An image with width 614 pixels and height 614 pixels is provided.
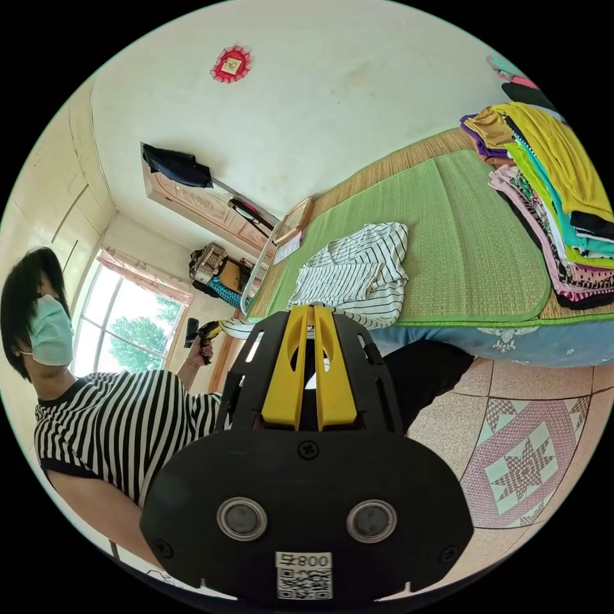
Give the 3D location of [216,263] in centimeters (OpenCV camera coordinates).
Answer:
(-146.2, -76.5, 252.9)

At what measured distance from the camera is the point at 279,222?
5.131 ft

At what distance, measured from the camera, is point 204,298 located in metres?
3.115

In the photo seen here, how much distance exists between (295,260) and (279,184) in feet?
2.508

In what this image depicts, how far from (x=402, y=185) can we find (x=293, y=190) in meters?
0.994

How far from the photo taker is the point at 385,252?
585 mm

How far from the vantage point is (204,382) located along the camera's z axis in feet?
9.914

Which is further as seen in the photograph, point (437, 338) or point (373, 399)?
point (437, 338)

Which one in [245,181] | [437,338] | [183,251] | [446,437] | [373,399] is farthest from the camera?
[183,251]

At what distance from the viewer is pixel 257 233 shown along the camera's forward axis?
82.73 inches

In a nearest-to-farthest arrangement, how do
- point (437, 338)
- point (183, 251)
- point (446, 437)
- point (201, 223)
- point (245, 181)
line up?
1. point (437, 338)
2. point (446, 437)
3. point (245, 181)
4. point (201, 223)
5. point (183, 251)

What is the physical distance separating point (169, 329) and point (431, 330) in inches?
153.14

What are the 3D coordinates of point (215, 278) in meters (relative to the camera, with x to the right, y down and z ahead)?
(-1.534, -0.544, 2.646)

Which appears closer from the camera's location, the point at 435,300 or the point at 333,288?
the point at 435,300

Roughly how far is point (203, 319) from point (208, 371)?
1018mm

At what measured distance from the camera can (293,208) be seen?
147.5cm

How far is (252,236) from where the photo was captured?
7.460ft

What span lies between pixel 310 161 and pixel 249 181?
0.623m

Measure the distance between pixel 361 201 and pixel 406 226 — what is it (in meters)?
0.415

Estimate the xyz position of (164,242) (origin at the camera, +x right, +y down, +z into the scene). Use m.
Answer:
(-2.746, -1.306, 2.568)

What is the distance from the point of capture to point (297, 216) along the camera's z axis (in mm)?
1327

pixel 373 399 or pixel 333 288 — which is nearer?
pixel 373 399

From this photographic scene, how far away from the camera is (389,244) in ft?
1.910
